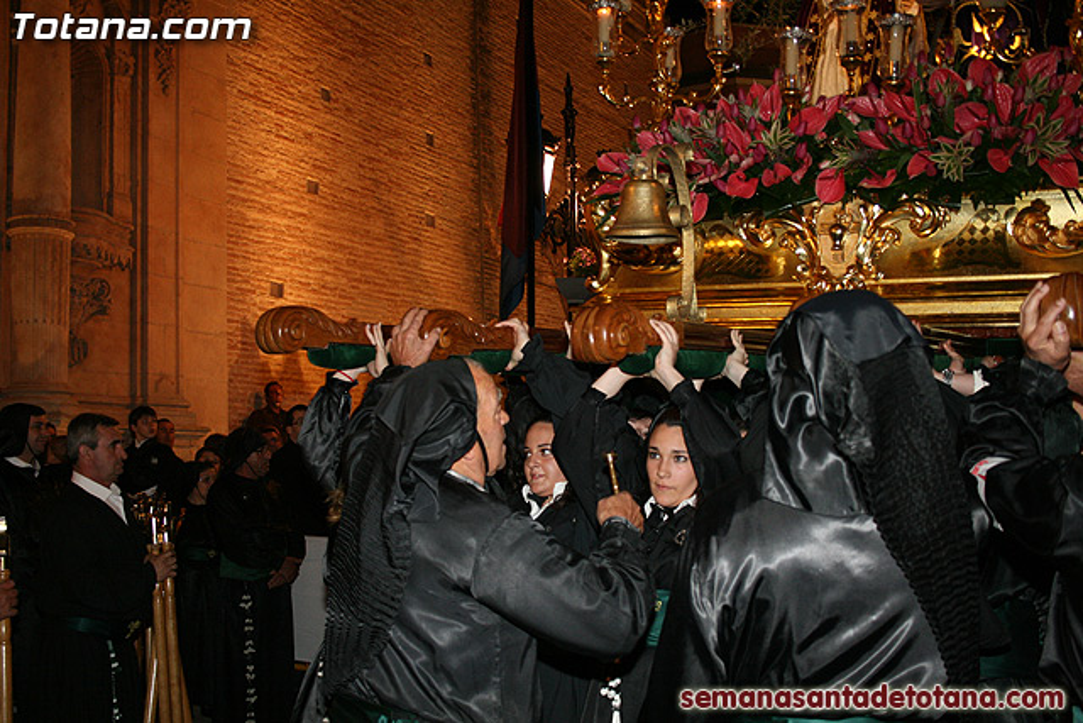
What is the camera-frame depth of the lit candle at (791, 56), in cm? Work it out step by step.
Edge pixels: (791, 37), (789, 75)
Actual span across the line of sight: about 15.6 cm
Span in the image = sqrt((791 - 789)^2 + (75 - 37)^2) = 38 px
Focal length: about 1100 px
Distance = focal length * actual span / span in the image = 1100 * 15.6 / 38 = 451.6 cm
